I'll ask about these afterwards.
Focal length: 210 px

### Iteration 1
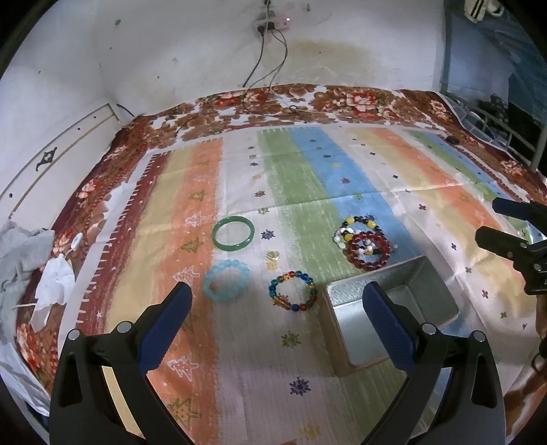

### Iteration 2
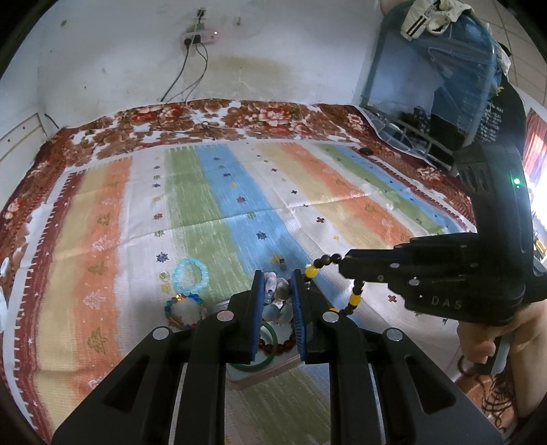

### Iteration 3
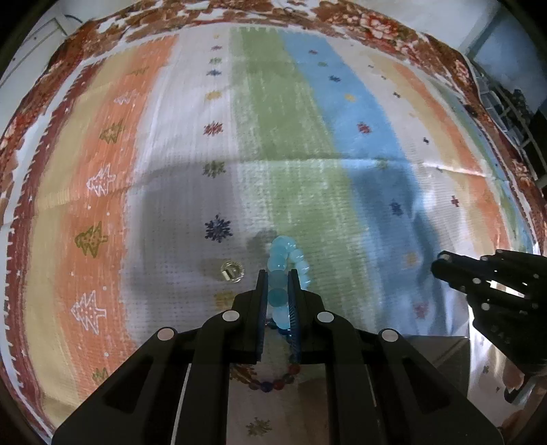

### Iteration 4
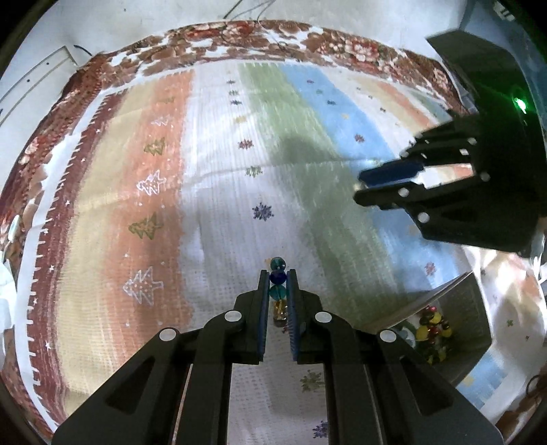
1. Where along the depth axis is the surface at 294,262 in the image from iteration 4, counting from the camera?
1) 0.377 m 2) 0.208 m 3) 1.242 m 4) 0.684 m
2)
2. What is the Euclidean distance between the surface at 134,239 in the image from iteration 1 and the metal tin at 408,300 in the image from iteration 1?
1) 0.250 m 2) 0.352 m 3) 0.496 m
3)
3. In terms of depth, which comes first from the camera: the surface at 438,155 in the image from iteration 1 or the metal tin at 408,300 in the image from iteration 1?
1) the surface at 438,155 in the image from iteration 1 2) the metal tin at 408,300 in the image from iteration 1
2)
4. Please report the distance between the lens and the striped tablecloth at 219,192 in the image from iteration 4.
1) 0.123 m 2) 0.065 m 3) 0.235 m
3)
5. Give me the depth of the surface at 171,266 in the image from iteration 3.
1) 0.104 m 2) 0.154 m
2)
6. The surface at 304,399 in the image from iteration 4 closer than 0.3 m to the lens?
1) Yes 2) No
1)
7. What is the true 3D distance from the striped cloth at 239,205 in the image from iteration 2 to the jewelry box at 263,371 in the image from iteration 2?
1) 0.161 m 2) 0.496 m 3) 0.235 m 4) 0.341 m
4)
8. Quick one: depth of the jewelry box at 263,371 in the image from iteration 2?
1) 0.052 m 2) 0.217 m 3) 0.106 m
2)
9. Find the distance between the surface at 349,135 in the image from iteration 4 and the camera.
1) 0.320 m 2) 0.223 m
1)
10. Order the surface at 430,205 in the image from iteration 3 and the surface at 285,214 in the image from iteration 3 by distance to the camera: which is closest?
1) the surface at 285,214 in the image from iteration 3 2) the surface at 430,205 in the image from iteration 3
1)
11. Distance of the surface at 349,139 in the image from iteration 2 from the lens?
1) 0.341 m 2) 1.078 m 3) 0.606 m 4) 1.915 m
2)
